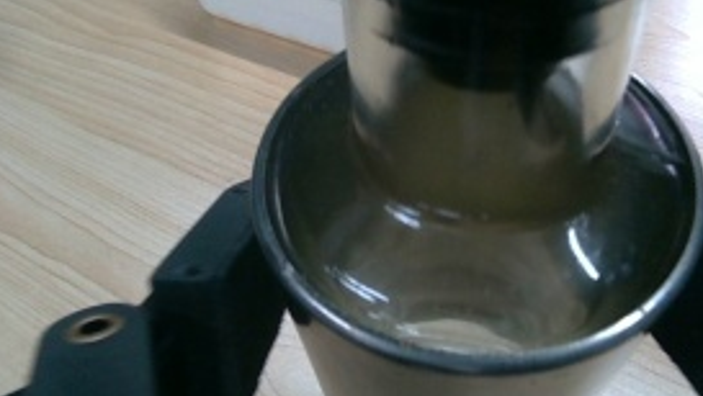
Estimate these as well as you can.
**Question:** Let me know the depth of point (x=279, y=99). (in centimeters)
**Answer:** Depth: 31.6 cm.

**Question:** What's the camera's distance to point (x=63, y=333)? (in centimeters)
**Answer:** It's about 6.7 cm away.

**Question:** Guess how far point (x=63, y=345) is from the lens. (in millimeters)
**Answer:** Maybe 65 mm.

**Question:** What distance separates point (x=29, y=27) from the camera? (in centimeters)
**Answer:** It's 38.2 cm away.

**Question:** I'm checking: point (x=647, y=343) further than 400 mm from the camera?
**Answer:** no

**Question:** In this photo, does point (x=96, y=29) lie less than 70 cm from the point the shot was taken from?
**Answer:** yes

